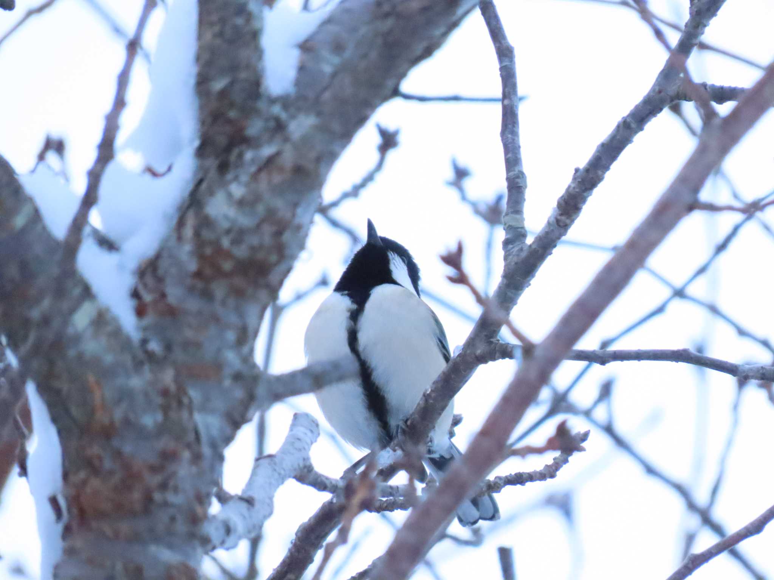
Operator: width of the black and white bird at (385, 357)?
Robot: 0.051 m
